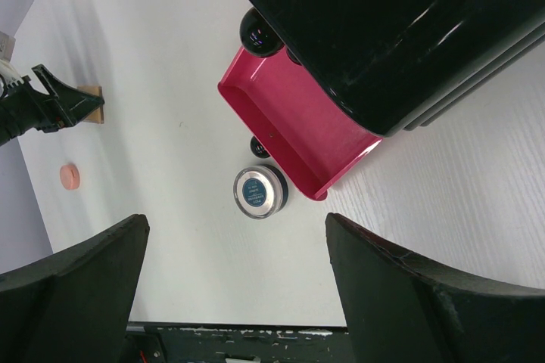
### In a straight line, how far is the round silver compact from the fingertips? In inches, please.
9.3

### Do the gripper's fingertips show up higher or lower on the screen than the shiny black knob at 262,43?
lower

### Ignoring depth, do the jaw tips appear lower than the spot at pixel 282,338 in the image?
no

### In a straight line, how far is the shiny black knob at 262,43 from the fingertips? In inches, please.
4.4

